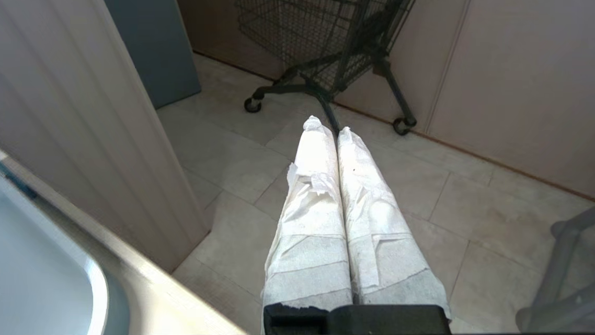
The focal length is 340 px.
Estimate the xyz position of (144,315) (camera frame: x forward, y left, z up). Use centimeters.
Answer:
(39.3, 17.5, -16.9)

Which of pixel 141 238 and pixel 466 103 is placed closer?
pixel 141 238

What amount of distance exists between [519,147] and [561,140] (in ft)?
0.546

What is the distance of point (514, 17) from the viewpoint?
119.3cm

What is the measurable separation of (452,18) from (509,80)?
35.2 cm

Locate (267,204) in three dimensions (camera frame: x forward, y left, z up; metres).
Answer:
(1.595, 0.139, -0.174)

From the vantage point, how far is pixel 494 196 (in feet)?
5.099

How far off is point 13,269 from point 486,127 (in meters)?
1.714

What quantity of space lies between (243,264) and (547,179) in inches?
57.68

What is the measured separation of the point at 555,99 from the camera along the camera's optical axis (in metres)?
1.313

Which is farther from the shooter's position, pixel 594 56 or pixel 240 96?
pixel 240 96

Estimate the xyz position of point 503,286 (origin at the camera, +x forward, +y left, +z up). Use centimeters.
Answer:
(128.8, -79.9, -46.1)

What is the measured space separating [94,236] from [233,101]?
5.650 feet

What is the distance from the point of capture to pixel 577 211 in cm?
149.1

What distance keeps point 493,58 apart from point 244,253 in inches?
51.07

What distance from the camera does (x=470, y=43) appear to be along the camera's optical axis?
1341 mm

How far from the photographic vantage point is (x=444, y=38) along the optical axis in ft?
4.534

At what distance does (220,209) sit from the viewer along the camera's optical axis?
158.4 cm

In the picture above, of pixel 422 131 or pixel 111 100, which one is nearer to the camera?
pixel 111 100

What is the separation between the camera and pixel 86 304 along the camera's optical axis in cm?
39.5

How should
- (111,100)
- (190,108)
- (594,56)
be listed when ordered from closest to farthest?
1. (111,100)
2. (594,56)
3. (190,108)

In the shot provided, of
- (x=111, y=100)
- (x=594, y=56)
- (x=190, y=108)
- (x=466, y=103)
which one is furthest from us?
(x=190, y=108)

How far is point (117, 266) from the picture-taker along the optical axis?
424 mm
